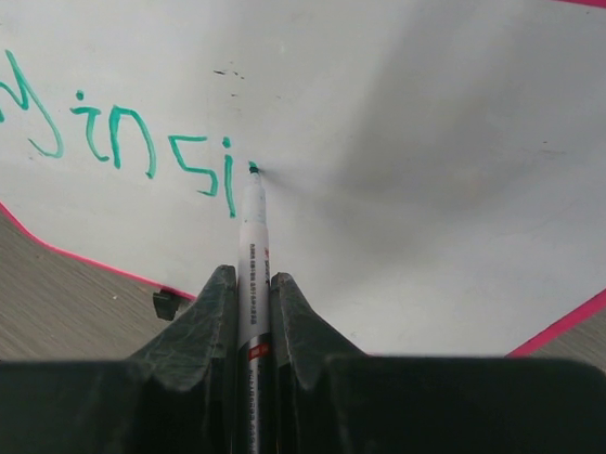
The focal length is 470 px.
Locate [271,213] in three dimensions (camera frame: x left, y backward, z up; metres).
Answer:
(0.015, -0.213, 0.006)

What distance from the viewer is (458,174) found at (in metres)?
0.16

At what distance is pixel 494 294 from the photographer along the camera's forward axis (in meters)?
0.21

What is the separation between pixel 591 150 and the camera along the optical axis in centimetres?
13.3

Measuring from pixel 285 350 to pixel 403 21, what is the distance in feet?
0.28

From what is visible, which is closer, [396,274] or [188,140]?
[188,140]

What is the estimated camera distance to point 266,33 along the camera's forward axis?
13.3 centimetres

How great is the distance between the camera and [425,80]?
131 millimetres

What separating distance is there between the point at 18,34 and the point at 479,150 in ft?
0.54

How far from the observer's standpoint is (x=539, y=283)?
19.3cm

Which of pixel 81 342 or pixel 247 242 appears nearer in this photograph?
pixel 247 242

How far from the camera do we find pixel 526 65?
11.9 centimetres

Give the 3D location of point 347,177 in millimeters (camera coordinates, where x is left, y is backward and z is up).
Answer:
(-16, -175, 18)

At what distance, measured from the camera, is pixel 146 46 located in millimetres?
150

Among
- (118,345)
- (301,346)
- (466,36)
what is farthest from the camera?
(118,345)

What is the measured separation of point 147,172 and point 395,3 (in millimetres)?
143

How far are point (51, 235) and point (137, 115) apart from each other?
7.79 inches

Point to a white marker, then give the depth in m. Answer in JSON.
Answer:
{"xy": [254, 235], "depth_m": 0.142}
